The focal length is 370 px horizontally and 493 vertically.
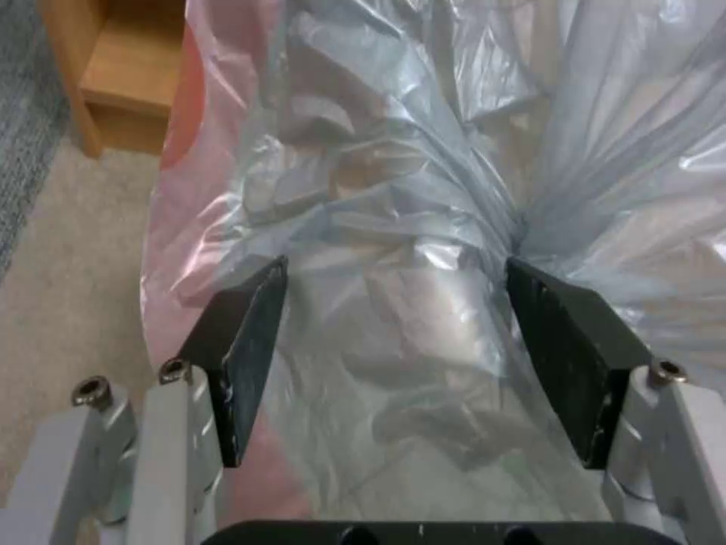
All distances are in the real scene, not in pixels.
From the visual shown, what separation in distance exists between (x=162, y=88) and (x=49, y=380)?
23.3 centimetres

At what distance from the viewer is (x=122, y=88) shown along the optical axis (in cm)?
36.8

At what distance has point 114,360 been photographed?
324 mm

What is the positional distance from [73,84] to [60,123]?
85mm

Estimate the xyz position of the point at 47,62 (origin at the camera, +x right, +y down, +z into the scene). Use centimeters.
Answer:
(-37.9, -19.0, 44.0)

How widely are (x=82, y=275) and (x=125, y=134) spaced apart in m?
0.13

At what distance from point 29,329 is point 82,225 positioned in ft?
0.29

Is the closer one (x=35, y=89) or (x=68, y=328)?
(x=68, y=328)

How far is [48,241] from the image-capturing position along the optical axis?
1.152 feet

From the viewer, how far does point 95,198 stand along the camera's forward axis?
1.257 ft

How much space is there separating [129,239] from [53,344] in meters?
0.10

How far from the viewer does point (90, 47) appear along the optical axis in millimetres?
371

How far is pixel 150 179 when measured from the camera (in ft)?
1.35

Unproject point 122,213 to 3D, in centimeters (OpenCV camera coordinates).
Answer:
(-25.2, -4.7, 38.5)

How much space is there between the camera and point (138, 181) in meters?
0.41

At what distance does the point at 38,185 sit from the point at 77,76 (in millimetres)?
96

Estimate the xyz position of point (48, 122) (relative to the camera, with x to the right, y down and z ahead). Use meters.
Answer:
(-0.349, -0.126, 0.406)

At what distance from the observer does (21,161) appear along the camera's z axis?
14.86 inches

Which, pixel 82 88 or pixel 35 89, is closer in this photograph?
pixel 82 88

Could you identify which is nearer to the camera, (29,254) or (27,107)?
(29,254)

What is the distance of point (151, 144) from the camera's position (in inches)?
16.31
